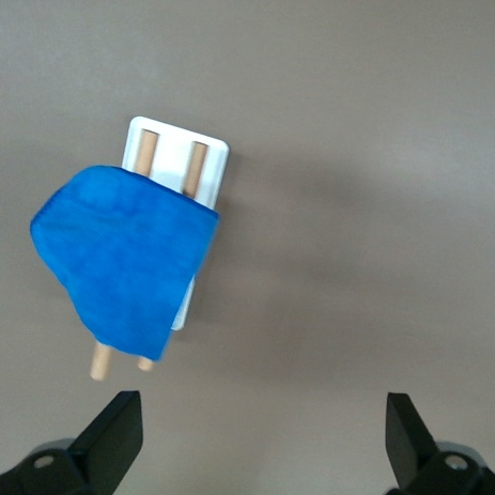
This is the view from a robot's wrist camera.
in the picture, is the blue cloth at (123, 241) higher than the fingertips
Yes.

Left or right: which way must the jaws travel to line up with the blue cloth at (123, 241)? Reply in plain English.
Measured against the claw, the blue cloth at (123, 241) lies left.

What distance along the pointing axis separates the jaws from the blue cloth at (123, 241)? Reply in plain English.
Counting only the direction the gripper points, the blue cloth at (123, 241) is ahead of the jaw tips by 18.3 cm.

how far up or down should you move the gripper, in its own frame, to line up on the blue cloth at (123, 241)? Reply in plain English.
The gripper's vertical error to the blue cloth at (123, 241), expressed in its own frame, is 6.3 cm up.

